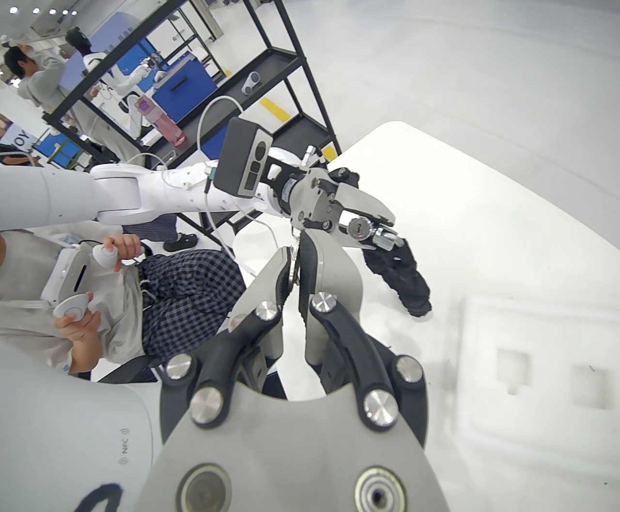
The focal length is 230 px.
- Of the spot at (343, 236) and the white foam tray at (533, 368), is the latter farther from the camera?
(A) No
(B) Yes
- B
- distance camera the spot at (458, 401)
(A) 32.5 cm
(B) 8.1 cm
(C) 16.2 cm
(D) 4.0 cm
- A
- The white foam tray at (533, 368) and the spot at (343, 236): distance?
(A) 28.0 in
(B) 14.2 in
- B
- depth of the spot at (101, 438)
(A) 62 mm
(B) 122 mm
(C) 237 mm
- C
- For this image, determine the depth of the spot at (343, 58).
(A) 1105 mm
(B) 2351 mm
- B
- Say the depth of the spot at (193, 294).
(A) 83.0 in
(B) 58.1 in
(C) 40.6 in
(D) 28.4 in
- D
